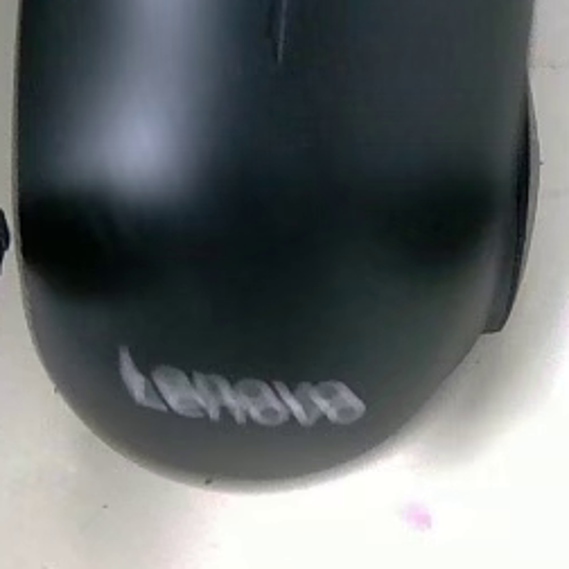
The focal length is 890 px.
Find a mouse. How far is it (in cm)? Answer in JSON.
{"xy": [278, 136], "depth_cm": 9.2}
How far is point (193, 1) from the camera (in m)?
0.095
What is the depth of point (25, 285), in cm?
10.9
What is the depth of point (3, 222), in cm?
10.9
